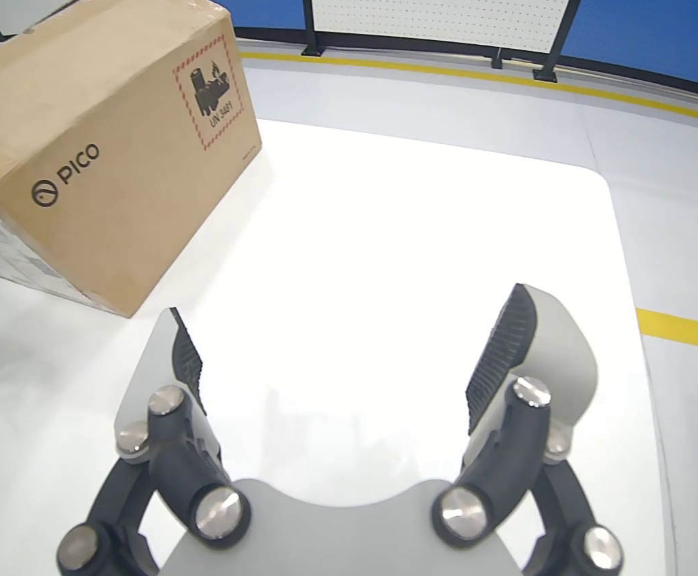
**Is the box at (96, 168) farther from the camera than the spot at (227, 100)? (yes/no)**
No.

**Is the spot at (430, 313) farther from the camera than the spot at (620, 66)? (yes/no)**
No.

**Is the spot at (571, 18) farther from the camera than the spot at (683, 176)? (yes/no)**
Yes.

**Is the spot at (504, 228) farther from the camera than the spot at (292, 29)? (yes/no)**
No.

